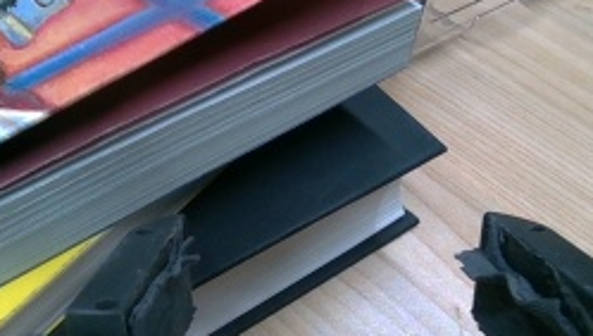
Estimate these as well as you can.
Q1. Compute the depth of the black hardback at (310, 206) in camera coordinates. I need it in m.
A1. 0.134 m

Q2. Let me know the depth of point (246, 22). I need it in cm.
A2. 11.3 cm

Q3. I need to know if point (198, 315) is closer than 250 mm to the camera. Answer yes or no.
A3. yes

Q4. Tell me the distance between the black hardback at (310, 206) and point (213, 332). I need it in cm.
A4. 4.8 cm

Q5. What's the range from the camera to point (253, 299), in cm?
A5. 14.8 cm

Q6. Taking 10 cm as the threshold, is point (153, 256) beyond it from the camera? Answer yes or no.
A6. no

